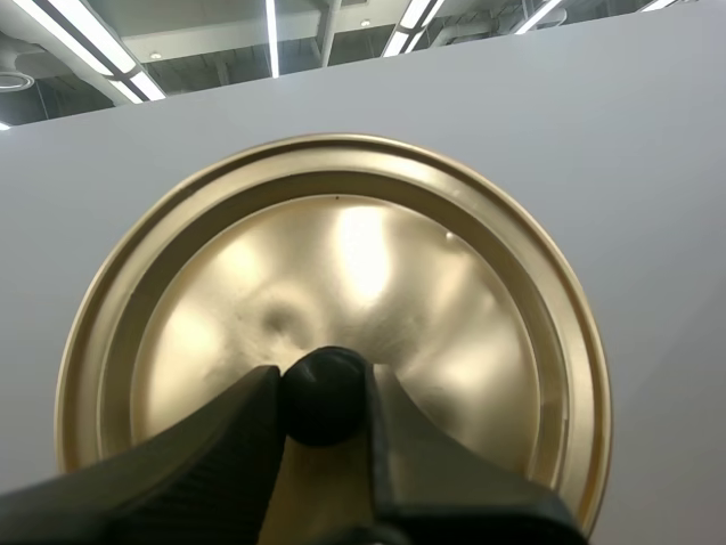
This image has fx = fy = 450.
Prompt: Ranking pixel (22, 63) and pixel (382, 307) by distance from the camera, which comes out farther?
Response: pixel (22, 63)

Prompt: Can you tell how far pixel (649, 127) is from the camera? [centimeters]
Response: 46.8

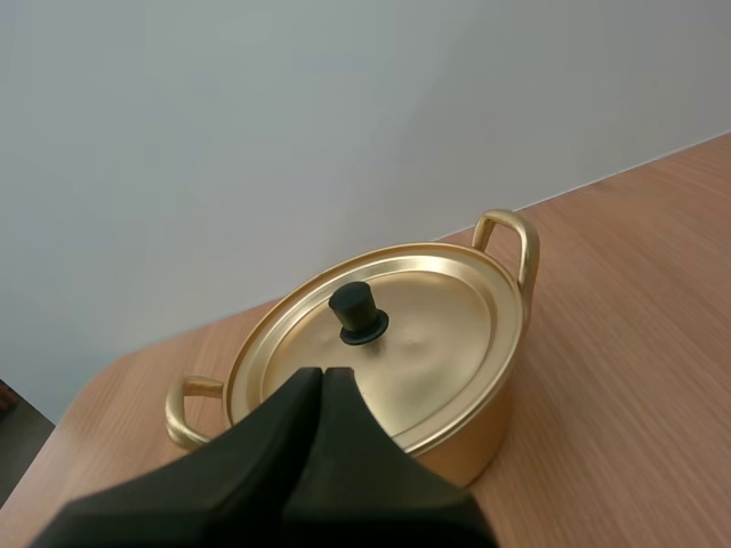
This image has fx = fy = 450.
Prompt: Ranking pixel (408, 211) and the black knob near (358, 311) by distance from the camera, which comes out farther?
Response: pixel (408, 211)

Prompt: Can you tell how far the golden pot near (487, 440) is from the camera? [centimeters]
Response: 21.2

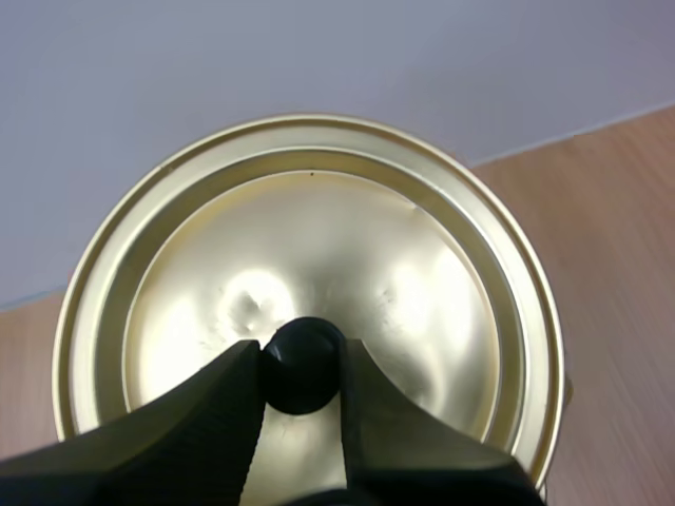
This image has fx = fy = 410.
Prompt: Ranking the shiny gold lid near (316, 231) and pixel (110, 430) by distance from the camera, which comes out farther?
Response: shiny gold lid near (316, 231)

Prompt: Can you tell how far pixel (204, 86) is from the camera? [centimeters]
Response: 43.4

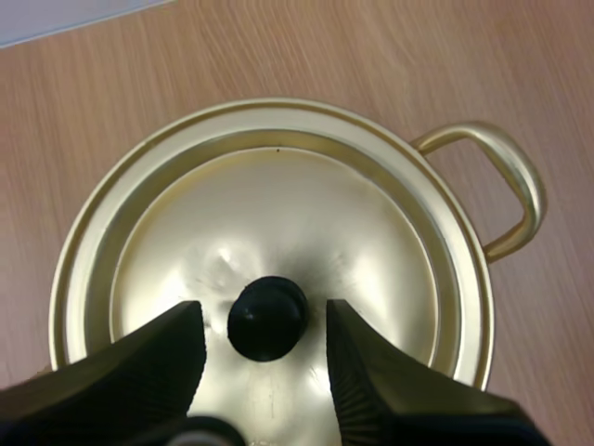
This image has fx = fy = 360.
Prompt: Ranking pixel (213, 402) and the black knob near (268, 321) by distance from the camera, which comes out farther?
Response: pixel (213, 402)

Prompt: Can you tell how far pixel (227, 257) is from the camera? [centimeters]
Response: 15.0

